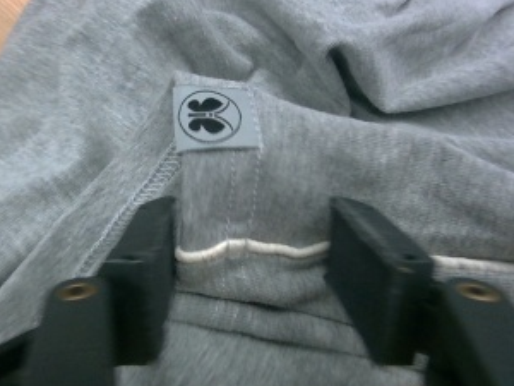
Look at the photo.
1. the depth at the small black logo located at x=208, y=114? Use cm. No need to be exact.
around 10 cm
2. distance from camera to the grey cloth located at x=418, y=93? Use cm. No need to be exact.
around 14 cm
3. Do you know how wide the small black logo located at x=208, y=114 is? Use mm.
around 16 mm
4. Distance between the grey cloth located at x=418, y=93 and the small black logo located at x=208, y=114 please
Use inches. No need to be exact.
around 4 in
